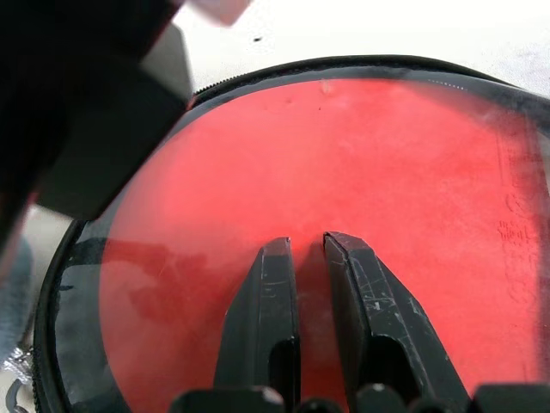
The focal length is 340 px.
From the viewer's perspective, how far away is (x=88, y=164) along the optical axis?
0.199ft

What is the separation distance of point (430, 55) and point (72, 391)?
0.192 m

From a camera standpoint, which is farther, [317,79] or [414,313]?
[317,79]

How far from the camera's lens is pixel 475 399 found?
4.9cm

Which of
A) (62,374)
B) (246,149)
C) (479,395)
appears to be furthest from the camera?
(246,149)

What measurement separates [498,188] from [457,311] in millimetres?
47

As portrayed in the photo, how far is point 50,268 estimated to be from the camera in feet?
0.348

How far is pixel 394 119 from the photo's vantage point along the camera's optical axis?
0.129m

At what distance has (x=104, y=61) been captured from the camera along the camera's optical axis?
50 mm

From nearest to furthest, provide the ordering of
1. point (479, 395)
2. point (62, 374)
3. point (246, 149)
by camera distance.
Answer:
point (479, 395) → point (62, 374) → point (246, 149)

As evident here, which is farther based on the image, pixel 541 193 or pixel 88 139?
pixel 541 193

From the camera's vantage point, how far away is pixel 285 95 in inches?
5.46

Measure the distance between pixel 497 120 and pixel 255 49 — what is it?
11.6 cm

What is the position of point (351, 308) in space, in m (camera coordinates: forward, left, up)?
(0.069, -0.016, -0.021)

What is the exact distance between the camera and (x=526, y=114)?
12.0cm

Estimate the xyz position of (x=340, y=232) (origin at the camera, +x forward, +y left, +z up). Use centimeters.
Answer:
(11.0, -2.1, -0.8)

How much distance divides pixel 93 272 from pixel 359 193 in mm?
91

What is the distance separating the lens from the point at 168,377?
9.2 cm

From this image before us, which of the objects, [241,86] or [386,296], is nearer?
[386,296]

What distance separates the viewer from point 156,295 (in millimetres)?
102

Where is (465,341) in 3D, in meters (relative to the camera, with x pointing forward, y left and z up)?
(0.089, -0.051, -0.036)

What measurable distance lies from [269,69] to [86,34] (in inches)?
4.30

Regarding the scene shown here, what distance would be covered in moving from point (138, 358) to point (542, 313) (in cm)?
11.2
